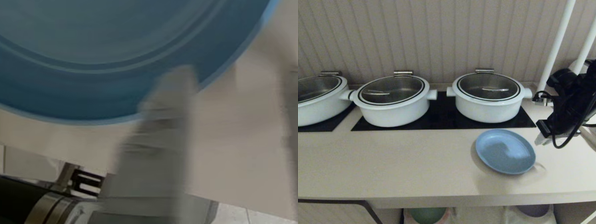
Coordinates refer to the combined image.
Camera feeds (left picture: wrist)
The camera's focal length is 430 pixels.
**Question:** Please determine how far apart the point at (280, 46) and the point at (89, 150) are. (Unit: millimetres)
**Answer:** 111 mm

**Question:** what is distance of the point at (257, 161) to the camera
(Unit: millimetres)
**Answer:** 203 mm

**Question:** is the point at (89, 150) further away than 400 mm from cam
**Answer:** No

